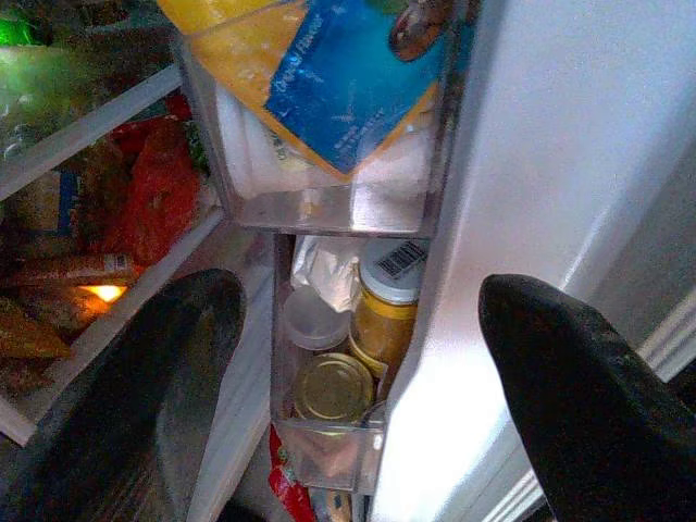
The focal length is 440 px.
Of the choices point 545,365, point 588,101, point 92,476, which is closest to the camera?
point 92,476

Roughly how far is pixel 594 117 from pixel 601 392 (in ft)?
0.21

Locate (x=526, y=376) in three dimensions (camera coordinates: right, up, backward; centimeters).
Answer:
(3.4, -2.3, -8.3)

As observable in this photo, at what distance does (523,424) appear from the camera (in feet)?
0.28

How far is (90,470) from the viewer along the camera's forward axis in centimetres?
5.3

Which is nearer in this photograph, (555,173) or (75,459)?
(75,459)

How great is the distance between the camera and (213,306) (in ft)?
0.27

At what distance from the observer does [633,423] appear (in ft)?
0.19

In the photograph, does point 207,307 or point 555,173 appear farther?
point 555,173

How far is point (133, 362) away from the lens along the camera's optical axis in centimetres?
6.5

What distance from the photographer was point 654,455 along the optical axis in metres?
0.06

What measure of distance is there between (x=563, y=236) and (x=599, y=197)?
15mm

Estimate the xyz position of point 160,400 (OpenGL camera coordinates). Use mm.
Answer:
(-26, -20, -60)

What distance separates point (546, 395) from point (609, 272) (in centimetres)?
7.0

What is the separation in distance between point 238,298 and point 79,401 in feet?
0.14

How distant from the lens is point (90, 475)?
53 millimetres

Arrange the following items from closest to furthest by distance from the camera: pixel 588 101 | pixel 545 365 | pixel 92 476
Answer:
pixel 92 476 → pixel 545 365 → pixel 588 101

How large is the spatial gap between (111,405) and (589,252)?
12.3 cm

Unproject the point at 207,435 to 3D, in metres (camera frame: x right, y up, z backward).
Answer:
(-0.027, -0.034, -0.084)

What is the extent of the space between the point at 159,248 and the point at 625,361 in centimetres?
56.8

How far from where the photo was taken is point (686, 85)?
9.1 cm

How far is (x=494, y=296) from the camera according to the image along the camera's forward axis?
9.5cm

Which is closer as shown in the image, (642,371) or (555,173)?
(642,371)
